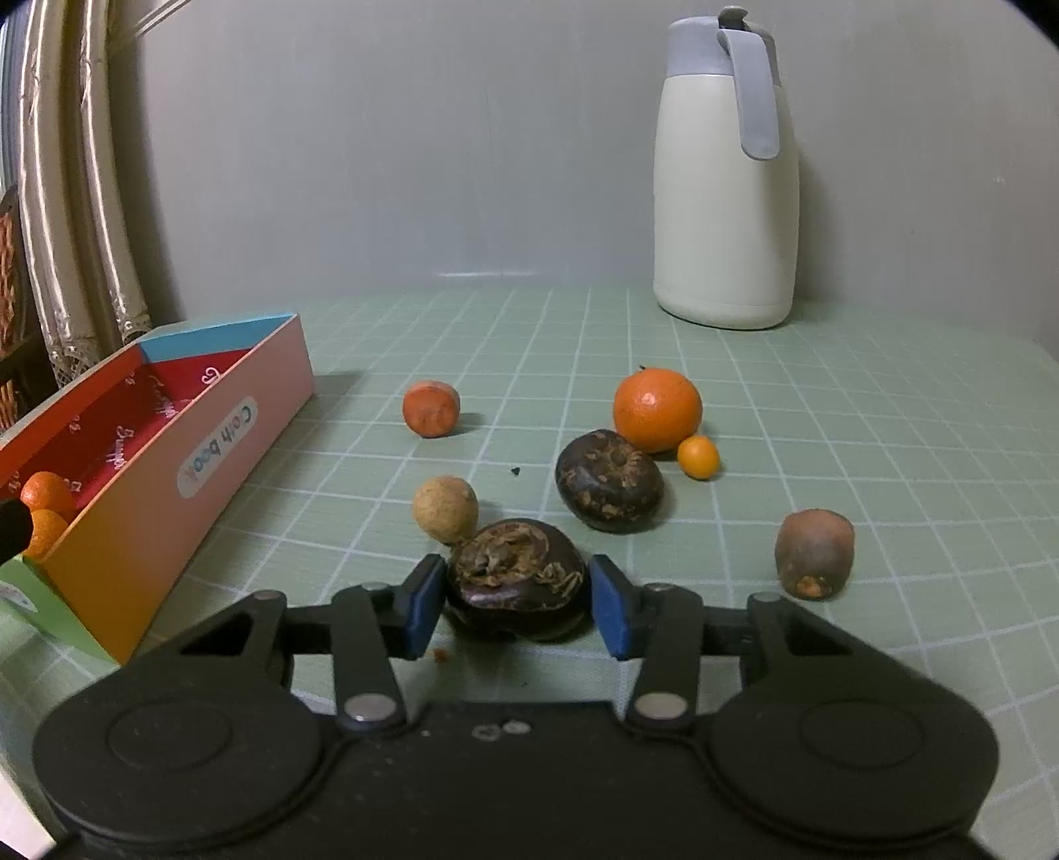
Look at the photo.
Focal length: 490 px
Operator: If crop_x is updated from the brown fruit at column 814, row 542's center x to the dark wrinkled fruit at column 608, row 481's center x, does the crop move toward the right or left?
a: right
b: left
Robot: b
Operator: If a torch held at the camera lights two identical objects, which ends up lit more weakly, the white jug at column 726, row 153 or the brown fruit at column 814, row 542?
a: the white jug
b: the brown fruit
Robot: a
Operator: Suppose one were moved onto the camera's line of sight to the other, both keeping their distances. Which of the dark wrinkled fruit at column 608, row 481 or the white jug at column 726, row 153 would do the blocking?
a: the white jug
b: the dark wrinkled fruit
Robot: b
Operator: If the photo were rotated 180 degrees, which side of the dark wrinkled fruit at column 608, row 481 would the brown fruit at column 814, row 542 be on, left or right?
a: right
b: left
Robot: b
